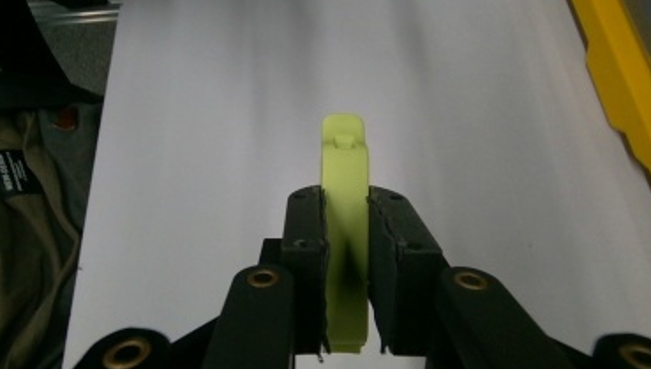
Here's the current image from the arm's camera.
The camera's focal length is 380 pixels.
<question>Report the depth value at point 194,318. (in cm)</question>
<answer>Close to 20.5 centimeters.</answer>
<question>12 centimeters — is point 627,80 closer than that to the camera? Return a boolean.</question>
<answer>False</answer>
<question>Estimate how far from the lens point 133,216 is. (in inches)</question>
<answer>Approximately 8.9 inches.</answer>
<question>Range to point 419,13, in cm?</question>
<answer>27.9 centimeters.</answer>
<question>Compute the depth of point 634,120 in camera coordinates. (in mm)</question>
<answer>I'd estimate 224 millimeters.</answer>
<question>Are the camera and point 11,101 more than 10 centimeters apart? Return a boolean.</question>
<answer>True</answer>
